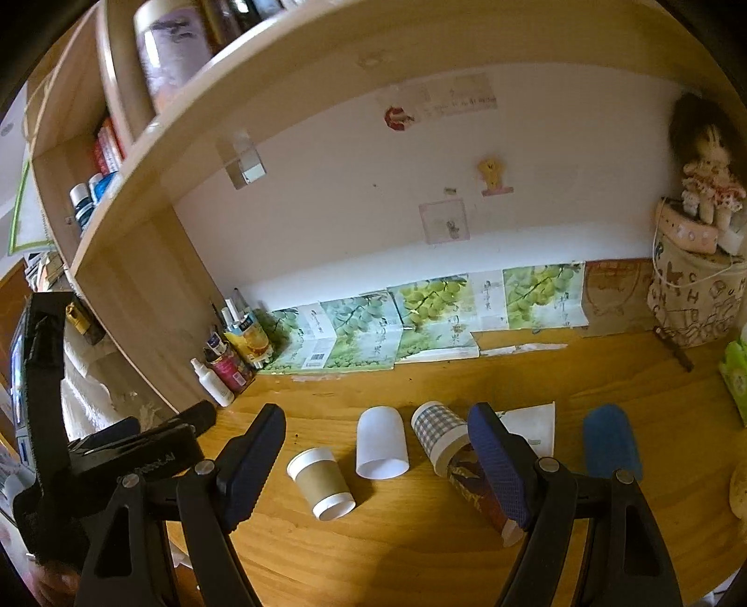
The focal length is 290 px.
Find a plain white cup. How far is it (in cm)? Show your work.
Position in the image: (380, 443)
Endpoints: (355, 443), (406, 443)
Span in the image = 406 - 355 = 51 px
True span ≈ 6.4 cm
Distance from the camera = focal length * true span / span in the image = 290 * 6.4 / 51 = 36.4 cm
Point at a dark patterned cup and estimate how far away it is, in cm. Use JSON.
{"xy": [471, 490], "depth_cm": 24.5}
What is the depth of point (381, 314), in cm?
56.9
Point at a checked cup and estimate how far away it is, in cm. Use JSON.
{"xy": [439, 437], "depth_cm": 30.3}
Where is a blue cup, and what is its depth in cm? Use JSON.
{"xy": [608, 441], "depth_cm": 21.6}
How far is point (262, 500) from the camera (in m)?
0.362
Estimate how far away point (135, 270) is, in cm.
41.5
